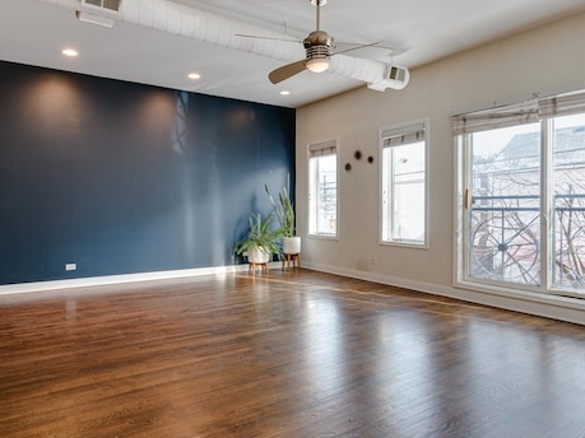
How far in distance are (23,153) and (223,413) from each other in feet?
15.7

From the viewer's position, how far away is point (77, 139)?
5732mm

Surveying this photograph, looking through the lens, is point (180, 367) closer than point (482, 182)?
Yes

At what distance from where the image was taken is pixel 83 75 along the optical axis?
5.73 m

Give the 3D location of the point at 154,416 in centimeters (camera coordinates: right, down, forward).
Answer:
(-75, 108, 227)

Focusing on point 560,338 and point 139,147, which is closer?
point 560,338

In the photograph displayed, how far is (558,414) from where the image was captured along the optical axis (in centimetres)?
246

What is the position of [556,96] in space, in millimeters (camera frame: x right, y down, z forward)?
(2647, -1247, 4433)

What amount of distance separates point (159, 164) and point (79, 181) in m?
1.21

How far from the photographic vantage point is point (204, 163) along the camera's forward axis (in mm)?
6913

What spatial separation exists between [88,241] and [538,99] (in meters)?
5.83

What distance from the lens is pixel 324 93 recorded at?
6.95 m

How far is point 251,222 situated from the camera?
7.43 meters

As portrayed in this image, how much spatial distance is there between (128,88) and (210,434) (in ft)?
17.9

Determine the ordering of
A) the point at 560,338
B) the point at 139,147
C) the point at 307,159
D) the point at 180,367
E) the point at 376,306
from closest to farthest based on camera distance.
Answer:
the point at 180,367 < the point at 560,338 < the point at 376,306 < the point at 139,147 < the point at 307,159

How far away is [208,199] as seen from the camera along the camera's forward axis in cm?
697

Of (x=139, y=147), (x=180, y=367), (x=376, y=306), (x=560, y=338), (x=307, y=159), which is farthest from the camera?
(x=307, y=159)

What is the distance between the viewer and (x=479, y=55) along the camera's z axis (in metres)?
5.10

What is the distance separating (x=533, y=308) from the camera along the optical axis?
4702mm

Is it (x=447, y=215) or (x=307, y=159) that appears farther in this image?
(x=307, y=159)

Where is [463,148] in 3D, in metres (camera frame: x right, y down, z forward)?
(2.10, -0.88, 5.38)

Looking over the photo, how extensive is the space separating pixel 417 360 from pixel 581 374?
1.05 metres

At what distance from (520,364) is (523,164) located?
253 centimetres
